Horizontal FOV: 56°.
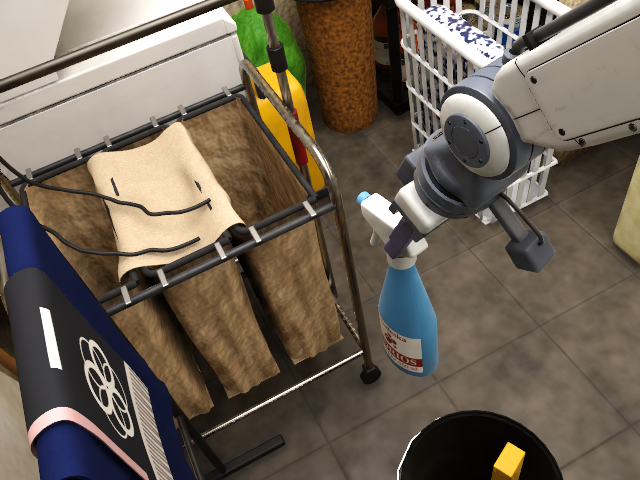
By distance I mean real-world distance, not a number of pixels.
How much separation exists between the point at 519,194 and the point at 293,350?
89.8 cm

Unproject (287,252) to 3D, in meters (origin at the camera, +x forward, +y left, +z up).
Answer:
(1.193, 0.064, -0.025)

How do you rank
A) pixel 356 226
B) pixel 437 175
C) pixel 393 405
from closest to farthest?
pixel 437 175 → pixel 393 405 → pixel 356 226

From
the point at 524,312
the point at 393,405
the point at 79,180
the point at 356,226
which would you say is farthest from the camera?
the point at 356,226

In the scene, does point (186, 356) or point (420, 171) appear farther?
point (186, 356)

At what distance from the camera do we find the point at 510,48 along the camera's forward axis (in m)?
0.335

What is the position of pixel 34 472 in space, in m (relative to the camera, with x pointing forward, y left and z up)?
(0.988, 0.467, -0.381)

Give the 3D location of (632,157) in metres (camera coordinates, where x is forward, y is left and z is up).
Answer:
(2.014, -1.042, 0.275)

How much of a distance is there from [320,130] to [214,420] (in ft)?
3.938

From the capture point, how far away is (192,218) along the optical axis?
1172 mm

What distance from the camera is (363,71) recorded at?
2.130 m

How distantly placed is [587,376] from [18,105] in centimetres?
149.3

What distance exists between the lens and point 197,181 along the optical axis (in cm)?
119.9

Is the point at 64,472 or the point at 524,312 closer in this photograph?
the point at 64,472

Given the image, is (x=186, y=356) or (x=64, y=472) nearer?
(x=64, y=472)

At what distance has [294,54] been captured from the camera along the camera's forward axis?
6.825ft

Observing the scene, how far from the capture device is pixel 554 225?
1.883m

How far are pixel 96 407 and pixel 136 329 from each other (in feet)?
1.706

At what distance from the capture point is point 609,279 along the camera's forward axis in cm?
172.9

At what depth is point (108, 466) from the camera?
58.9cm

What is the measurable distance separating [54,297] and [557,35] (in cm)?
59.0

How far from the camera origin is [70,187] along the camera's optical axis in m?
1.340

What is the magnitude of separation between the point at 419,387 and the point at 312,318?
16.18 inches
